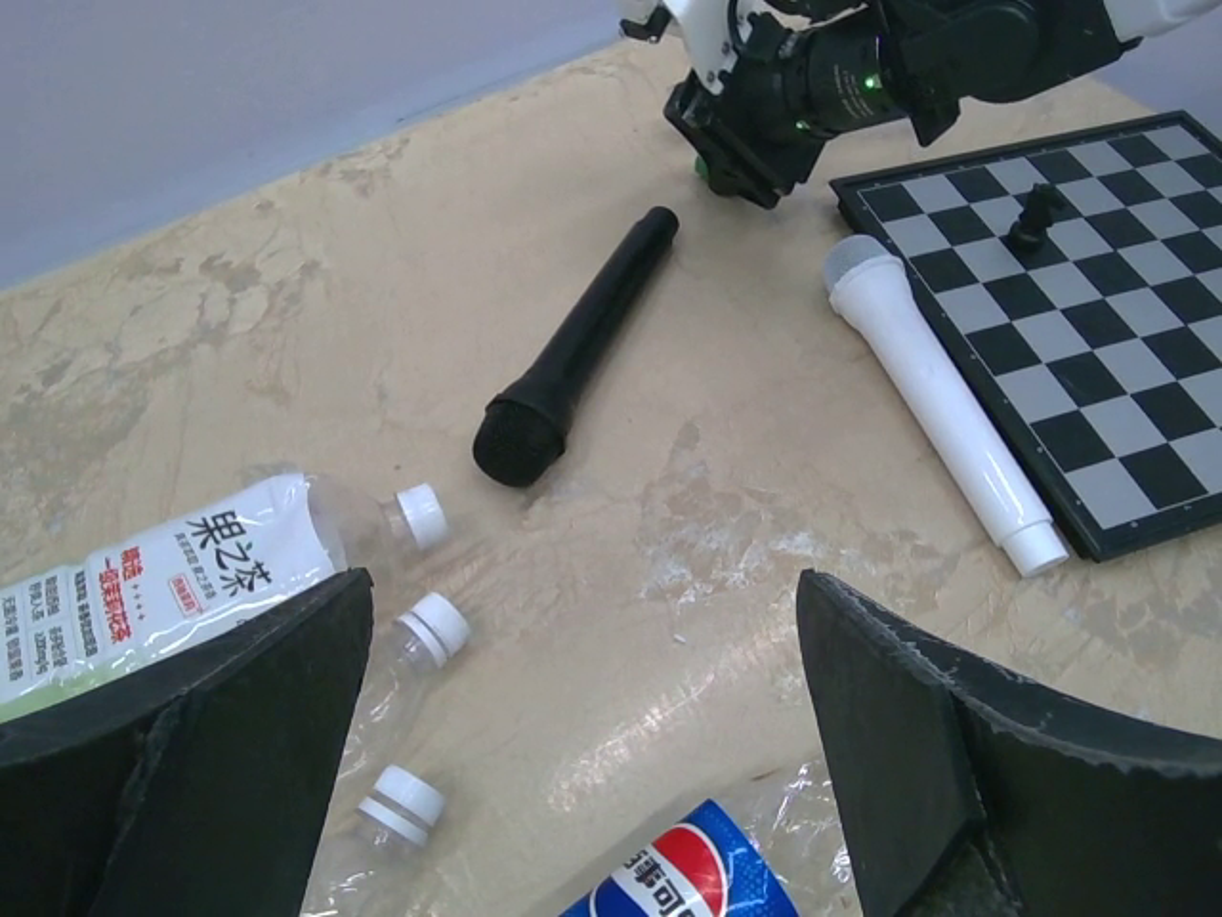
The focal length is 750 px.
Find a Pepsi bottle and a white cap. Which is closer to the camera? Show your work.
Pepsi bottle: at (757, 851), depth ≈ 28.2 cm
White cap: at (422, 507), depth ≈ 35.8 cm
Compare the depths: 28.2 < 35.8
Answer: Pepsi bottle
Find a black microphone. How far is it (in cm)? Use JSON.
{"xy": [527, 419], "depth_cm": 39.6}
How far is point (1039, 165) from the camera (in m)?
0.554
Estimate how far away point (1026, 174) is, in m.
0.546
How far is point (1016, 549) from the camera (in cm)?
38.6
